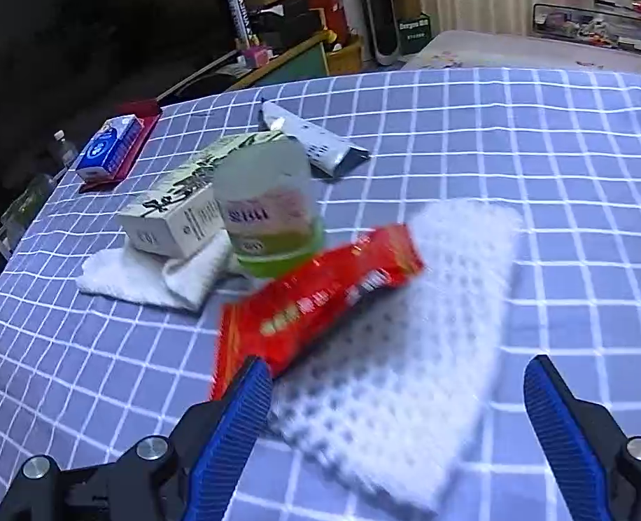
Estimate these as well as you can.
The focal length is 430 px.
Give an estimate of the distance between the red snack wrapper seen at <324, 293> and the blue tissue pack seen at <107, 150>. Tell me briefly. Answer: Around 35 centimeters, point to point.
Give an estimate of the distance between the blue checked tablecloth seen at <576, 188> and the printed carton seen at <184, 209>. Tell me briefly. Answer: Around 25 centimeters, point to point.
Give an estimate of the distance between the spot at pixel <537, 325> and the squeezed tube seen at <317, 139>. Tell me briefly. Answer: Around 21 centimeters, point to point.
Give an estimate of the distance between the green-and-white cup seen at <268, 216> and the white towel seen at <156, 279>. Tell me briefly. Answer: Around 11 centimeters, point to point.
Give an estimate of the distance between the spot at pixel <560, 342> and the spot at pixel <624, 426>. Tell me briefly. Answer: Around 5 centimeters, point to point.
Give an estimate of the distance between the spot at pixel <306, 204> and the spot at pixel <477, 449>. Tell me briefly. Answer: Around 13 centimeters, point to point.
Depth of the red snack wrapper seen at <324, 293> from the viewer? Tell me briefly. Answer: The camera is 17 centimeters from the red snack wrapper seen at <324, 293>.
